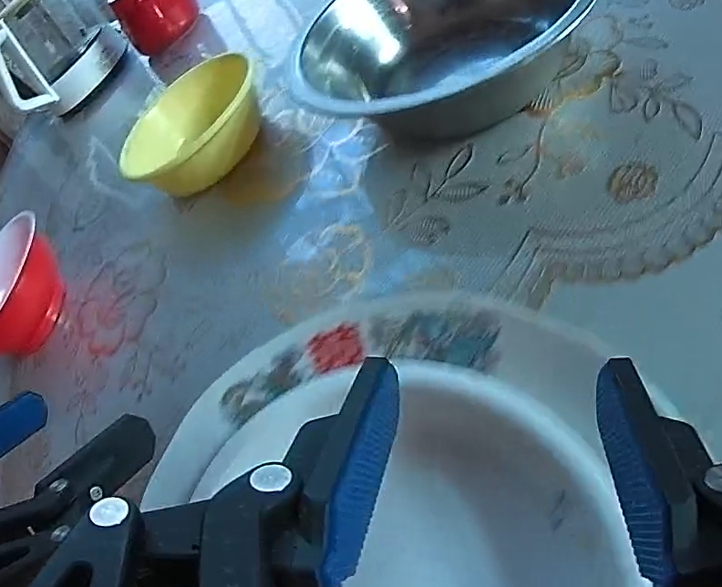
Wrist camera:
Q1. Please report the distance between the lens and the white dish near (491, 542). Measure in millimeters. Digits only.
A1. 151

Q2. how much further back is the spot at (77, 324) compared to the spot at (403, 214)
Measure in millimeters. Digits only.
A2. 99

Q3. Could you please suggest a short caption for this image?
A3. Gripper over a dish on a table

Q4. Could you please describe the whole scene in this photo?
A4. A black gripper with blue ridged pads is held over a white dish with a decorated rim, on a table covered by a shiny, floral-patterned cloth. Around it are a yellow bowl, a metal basin and a red bowl. Another red item and a glass container with a white handle are partly visible near the top left.

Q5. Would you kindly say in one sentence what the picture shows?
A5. The picture shows a gripper's open jaws above a white dish with a patterned rim, with colourful bowls and a metal basin on a table beyond it.

